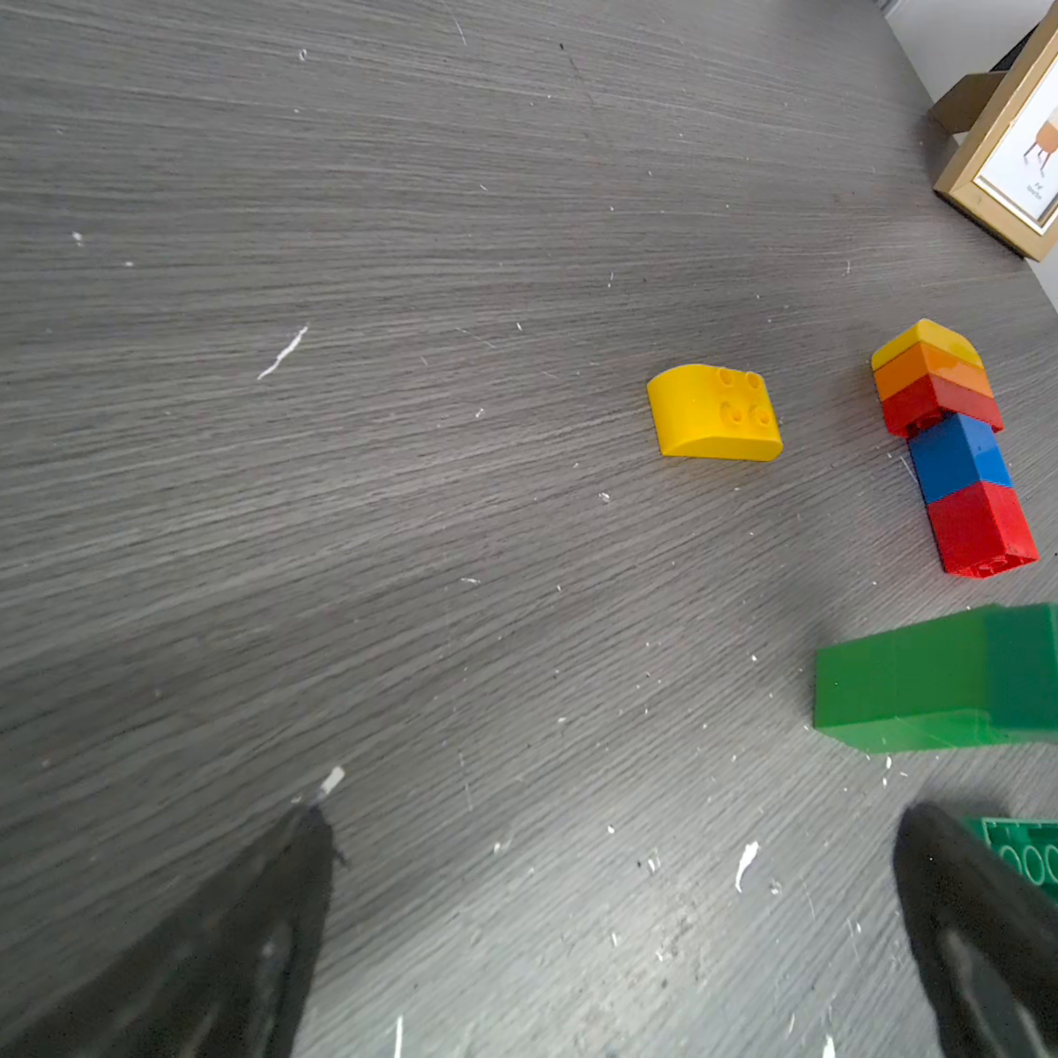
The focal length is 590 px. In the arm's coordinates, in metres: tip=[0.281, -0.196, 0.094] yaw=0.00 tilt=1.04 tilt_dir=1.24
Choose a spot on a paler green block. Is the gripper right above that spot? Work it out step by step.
Paler green block: pixel (996, 674)
Going straight down, the gripper lands at: (460, 843)
Gap right in the image ~ 0.134 m
Gap up in the image ~ 0.041 m
Image right, in the arm's axes = (cos(yaw), sin(yaw)) = (cos(0.00), sin(0.00)) = (1.000, 0.000)
Image up, in the arm's axes = (-sin(yaw), cos(yaw)) = (0.000, 1.000)
Move = gap right * image right + gap up * image up = 0.134 * (1.000, 0.000) + 0.041 * (0.000, 1.000) = (0.134, 0.041) m
Target = tip + move = (0.281, -0.196) + (0.134, 0.041) = (0.415, -0.155) m
Length of the move = sqrt(0.134**2 + 0.041**2) = 0.140 m
Lined up (within 0.02 m)? 0.140 >= 0.02, so no
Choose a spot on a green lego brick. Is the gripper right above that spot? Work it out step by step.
Green lego brick: pixel (1031, 843)
Going straight down, the gripper lands at: (460, 843)
Gap right in the image ~ 0.242 m
Gap up in the image ~ -0.001 m
Image right, in the arm's axes = (cos(yaw), sin(yaw)) = (cos(0.00), sin(0.00)) = (1.000, 0.000)
Image up, in the arm's axes = (-sin(yaw), cos(yaw)) = (0.000, 1.000)
Move = gap right * image right + gap up * image up = 0.242 * (1.000, 0.000) + (-0.001) * (0.000, 1.000) = (0.242, -0.001) m
Target = tip + move = (0.281, -0.196) + (0.242, -0.001) = (0.523, -0.197) m
Length of the move = sqrt(0.242**2 + (-0.001)**2) = 0.242 m
Lined up (within 0.02 m)? 0.242 >= 0.02, so no
